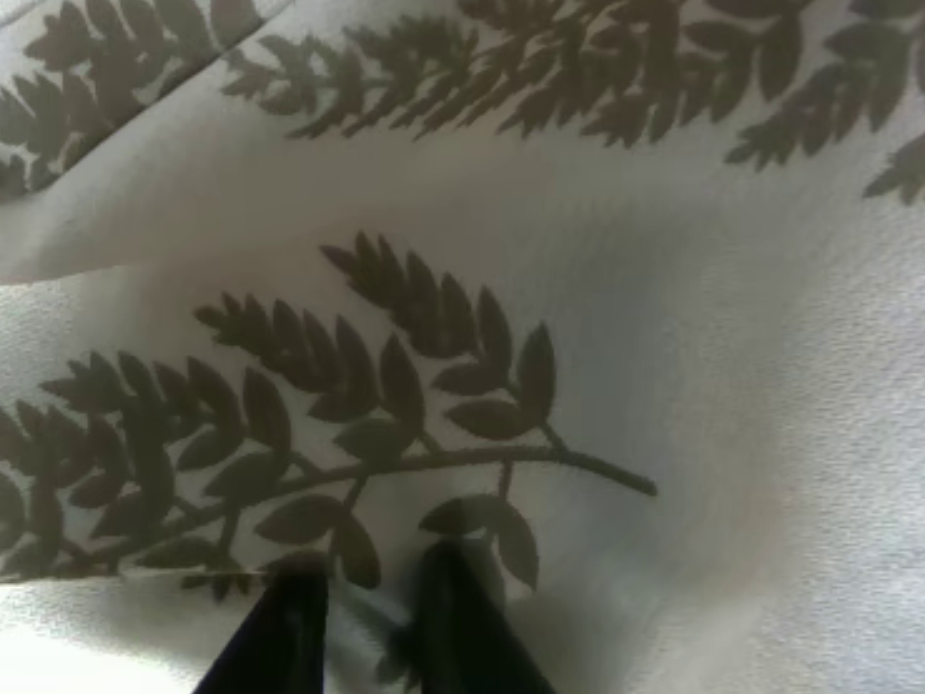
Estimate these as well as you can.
Q1. Camera view: the fabric near (562, 221) left or right of the gripper?
A1. Right

